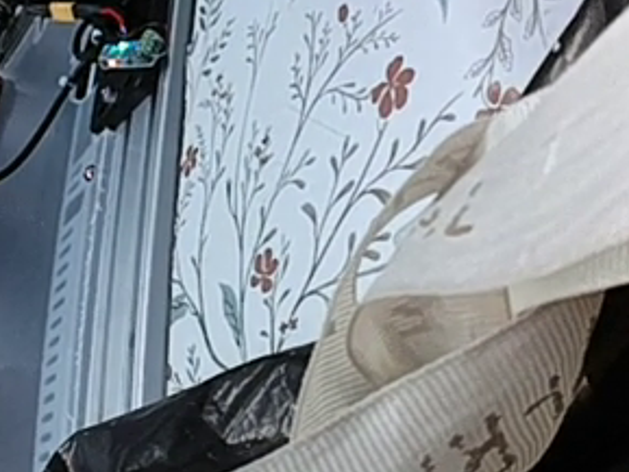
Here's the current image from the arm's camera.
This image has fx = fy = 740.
[request] Depth to point (492, 79), please.
[reply] 19.5 centimeters
[request] Which is farther out, point (218, 188) or point (358, 64)?
[reply] Point (218, 188)
[request] is the camera less than 63 centimeters away from point (90, 159)
Write 1 for yes and 0 for no.
[reply] 1
[request] From this vantage point, how far off is point (173, 90)?
[reply] 37.0 centimeters
[request] depth of point (381, 442)
[reply] 7.8 centimeters
